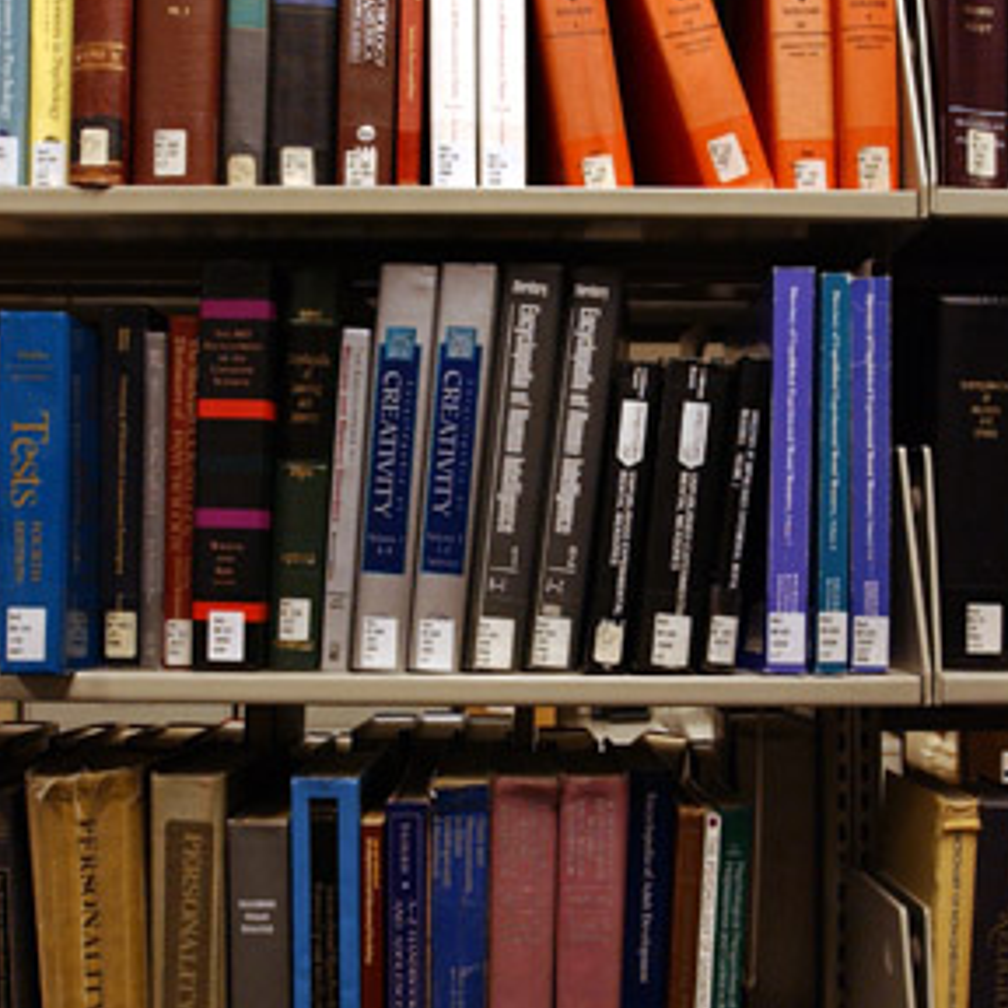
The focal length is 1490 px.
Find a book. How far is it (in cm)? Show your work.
Position in the image: (453, 463)
Edges: (432, 670), (470, 267)
Apparent span = √((470 − 432)² + (670 − 267)²) = 405 px
True span ≈ 28.7 cm
Depth = focal length × true span / apparent span = 1490 × 28.7 / 405 = 105.6 cm
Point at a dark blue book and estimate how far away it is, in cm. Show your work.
Position in the image: (47, 491)
Edges: (47, 313), (47, 670)
Apparent span = 670 − 313 = 357 px
True span ≈ 24.2 cm
Depth = focal length × true span / apparent span = 1490 × 24.2 / 357 = 101.0 cm
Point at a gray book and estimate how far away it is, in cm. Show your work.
Position in the image: (516, 467)
Edges: (495, 670), (537, 267)
Apparent span = √((537 − 495)² + (670 − 267)²) = 405 px
True span ≈ 28.7 cm
Depth = focal length × true span / apparent span = 1490 × 28.7 / 405 = 105.6 cm
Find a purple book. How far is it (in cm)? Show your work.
Position in the image: (789, 467)
Edges: (785, 670), (792, 267)
Apparent span = √((792 − 785)² + (670 − 267)²) = 403 px
True span ≈ 28.3 cm
Depth = focal length × true span / apparent span = 1490 × 28.3 / 403 = 104.6 cm
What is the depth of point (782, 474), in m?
1.047
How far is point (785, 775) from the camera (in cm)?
123.4
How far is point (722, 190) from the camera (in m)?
1.043
